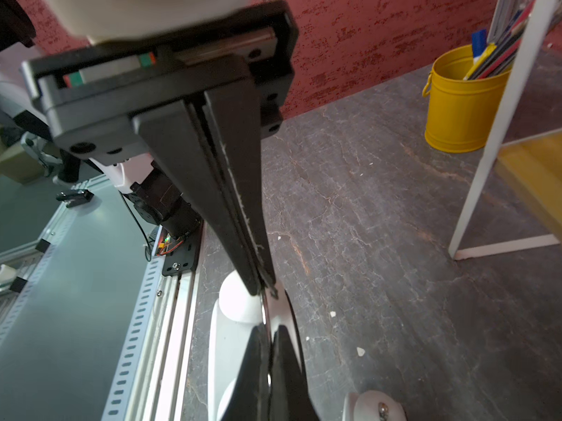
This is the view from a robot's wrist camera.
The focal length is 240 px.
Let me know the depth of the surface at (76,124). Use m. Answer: 0.073 m
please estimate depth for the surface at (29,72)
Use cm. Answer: 7.3 cm
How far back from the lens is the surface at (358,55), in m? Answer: 0.581 m
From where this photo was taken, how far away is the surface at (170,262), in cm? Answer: 44.4 cm
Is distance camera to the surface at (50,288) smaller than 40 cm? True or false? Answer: false
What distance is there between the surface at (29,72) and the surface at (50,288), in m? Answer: 0.674 m
